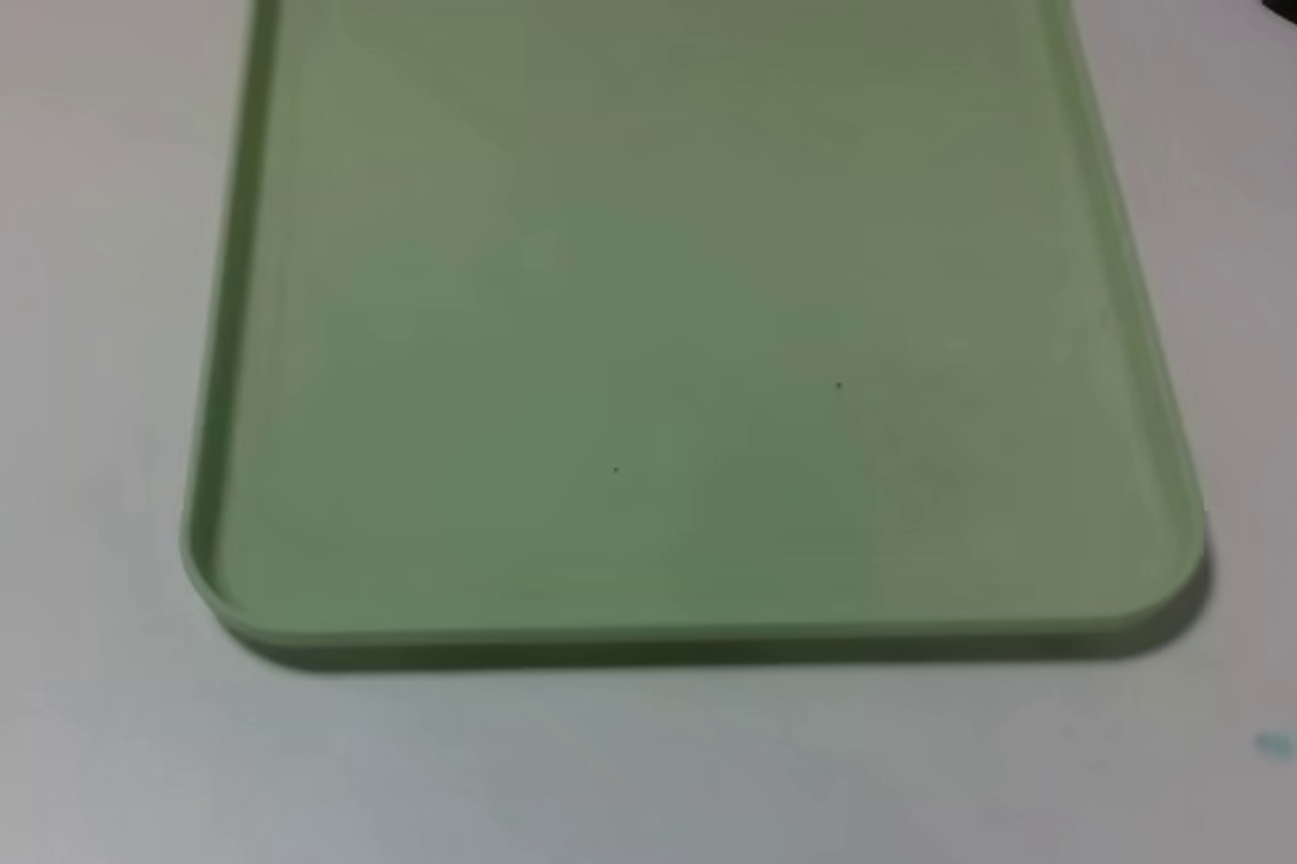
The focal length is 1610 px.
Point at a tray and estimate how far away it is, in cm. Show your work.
Pixel: (644, 320)
Edges: (213, 325), (1152, 325)
Apparent size = 1152 - 213 = 939 px
True size ≈ 25.9 cm
Distance = focal length · true size / apparent size = 1610 · 25.9 / 939 = 44.4 cm
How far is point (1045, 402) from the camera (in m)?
0.442
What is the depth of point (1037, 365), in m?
0.448
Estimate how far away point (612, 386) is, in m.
0.447
